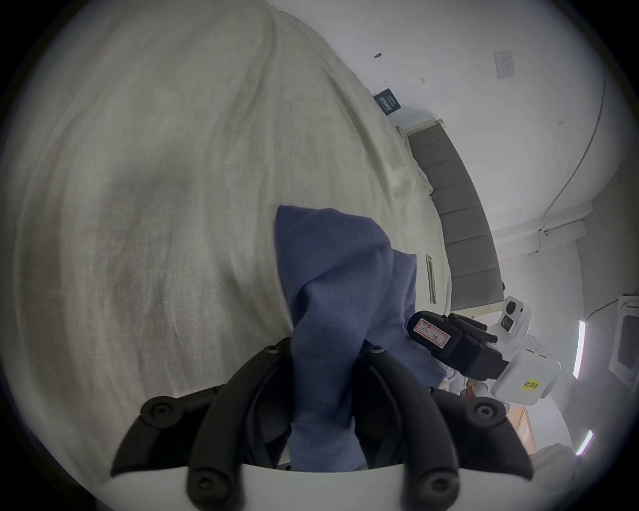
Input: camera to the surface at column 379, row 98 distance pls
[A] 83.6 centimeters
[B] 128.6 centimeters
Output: A
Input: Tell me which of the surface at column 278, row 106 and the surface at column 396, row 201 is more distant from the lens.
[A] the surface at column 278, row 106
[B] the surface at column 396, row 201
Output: B
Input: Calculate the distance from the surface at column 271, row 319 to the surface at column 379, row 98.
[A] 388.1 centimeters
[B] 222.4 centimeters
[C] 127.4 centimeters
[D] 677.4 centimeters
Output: C
